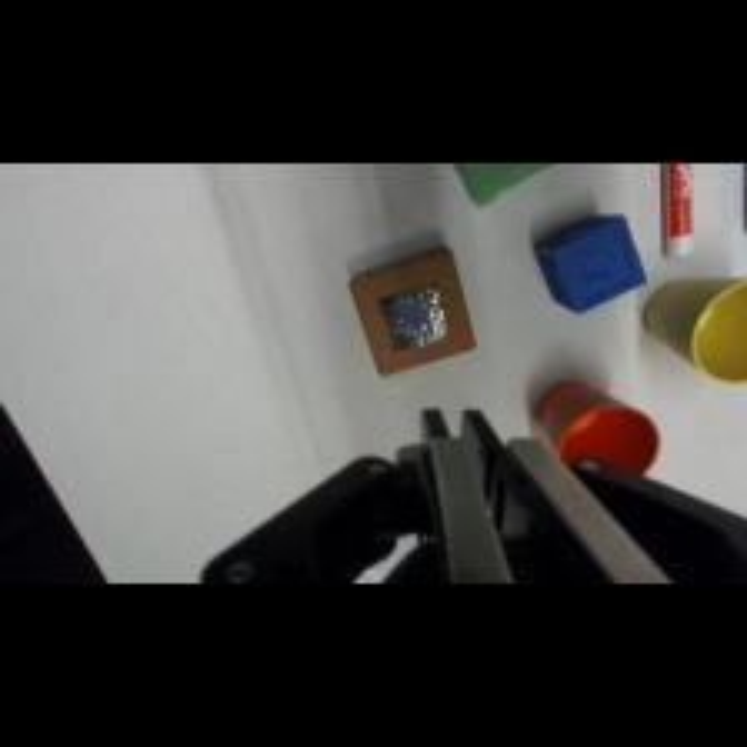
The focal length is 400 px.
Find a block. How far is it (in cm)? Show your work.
Position in the image: (591, 261)
Edges: (576, 227), (608, 301)
Apparent size = √((608 - 576)² + (301 - 227)²) = 81 px
True size ≈ 6.4 cm
Depth = focal length · true size / apparent size = 400 · 6.4 / 81 = 31.6 cm
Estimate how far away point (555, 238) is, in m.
0.34
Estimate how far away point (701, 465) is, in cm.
41.9
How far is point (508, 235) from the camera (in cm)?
35.7
